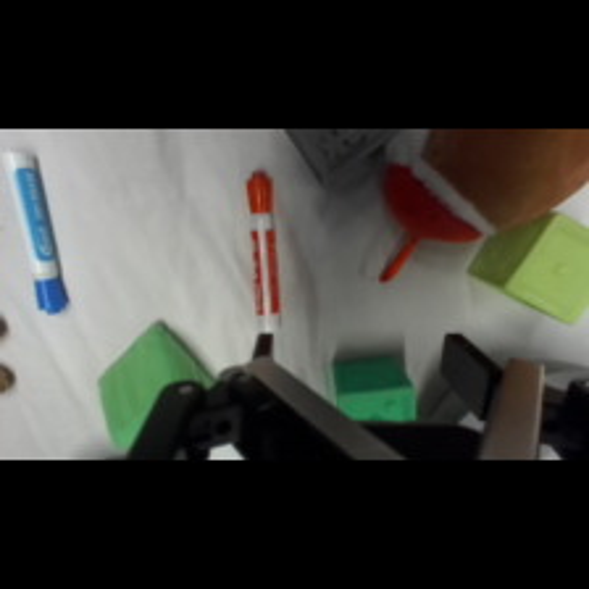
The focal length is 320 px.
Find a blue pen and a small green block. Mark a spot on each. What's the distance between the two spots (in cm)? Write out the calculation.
Blue pen: pixel (32, 232), depth ≈ 24.2 cm
Small green block: pixel (372, 382), depth ≈ 23.4 cm
Difference in the image plane ≈ 28.0 cm
Depth difference = 24.2 - 23.4 = 0.8 cm
Straight-line distance = sqrt(difference in the image plane^2 + depth difference^2) = sqrt(28.0^2 + 0.8^2) = 28.0 cm
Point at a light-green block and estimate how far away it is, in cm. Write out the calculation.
Location: (542, 266)
Opposite edges: (521, 300), (562, 214)
Apparent size = sqrt((562 - 521)^2 + (300 - 214)^2) = 95 px
Actual size ≈ 5.3 cm
Depth = focal length * actual size / apparent size = 320 * 5.3 / 95 = 17.9 cm
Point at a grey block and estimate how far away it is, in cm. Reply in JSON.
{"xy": [340, 151], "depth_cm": 21.6}
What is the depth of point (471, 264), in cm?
24.5
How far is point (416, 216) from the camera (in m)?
0.21
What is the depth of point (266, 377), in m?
0.10
